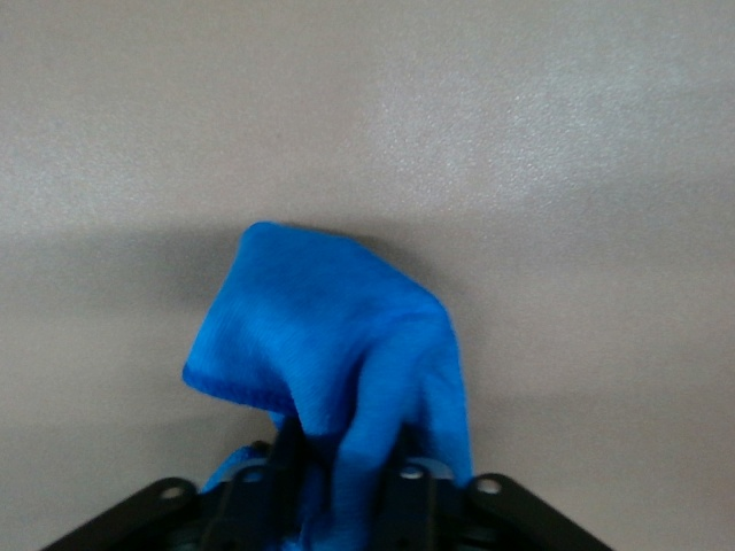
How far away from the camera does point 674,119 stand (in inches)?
5.44

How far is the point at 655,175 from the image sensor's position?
0.141 meters

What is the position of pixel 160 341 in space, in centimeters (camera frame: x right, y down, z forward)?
(-7.5, 2.3, 15.8)

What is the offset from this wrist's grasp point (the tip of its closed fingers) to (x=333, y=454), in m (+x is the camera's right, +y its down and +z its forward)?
(0.001, -0.011, -0.042)

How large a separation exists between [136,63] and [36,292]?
0.088m

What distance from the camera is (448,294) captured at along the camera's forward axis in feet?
0.494

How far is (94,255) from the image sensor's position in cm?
15.4

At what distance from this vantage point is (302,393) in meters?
0.122

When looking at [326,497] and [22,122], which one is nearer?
[326,497]

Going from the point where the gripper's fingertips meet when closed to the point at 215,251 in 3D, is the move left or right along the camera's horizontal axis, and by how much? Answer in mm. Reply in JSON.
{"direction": "left", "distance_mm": 42}

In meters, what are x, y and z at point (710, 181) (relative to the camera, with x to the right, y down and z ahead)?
(0.109, -0.031, 0.141)

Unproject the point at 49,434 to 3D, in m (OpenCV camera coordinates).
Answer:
(-0.122, 0.060, 0.167)

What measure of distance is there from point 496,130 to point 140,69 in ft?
0.381

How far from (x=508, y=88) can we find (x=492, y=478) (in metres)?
0.113

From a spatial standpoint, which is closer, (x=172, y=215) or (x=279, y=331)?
(x=279, y=331)

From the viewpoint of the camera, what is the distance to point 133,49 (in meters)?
0.141

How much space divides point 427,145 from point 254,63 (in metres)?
0.061

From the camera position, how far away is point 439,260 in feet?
0.488

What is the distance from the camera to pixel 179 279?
154 millimetres

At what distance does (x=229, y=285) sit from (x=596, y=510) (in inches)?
6.08

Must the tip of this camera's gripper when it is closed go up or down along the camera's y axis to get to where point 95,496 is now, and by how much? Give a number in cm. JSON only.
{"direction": "down", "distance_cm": 2.6}

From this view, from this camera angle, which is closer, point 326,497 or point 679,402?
point 326,497

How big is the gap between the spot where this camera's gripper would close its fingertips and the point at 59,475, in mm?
111

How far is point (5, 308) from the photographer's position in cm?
15.9

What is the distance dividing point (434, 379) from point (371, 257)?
0.041 meters
